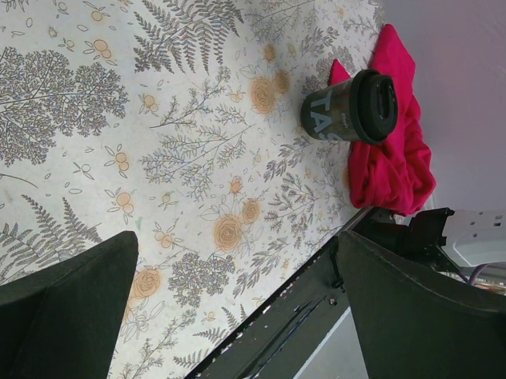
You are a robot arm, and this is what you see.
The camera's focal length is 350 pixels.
Jaw opening for the black cup at (349, 110)? Use millimetres. Answer in JSON.
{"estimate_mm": 72}

how long the black cup at (349, 110) is? Use millimetres. Answer in JSON.
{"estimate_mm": 114}

hey which is further back, the black cup at (349, 110) or the pink cloth at (391, 178)
Answer in JSON.
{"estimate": "pink cloth"}

